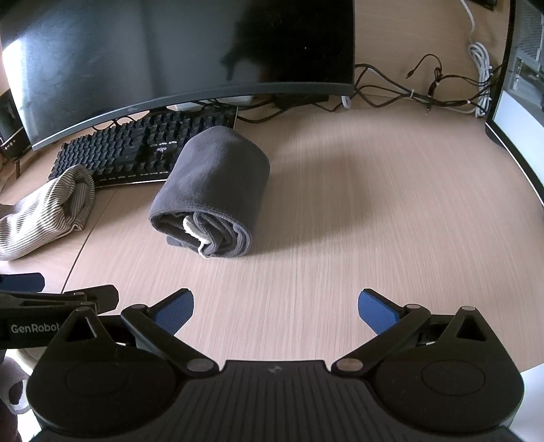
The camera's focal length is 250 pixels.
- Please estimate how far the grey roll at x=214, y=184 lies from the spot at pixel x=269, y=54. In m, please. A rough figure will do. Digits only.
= 0.20
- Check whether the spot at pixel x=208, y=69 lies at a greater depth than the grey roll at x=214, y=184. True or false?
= True.
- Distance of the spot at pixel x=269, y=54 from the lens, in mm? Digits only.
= 272
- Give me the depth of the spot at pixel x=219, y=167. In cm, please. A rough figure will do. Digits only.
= 24
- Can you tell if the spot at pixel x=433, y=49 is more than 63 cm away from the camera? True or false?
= False.
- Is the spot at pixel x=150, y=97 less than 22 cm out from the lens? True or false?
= False.
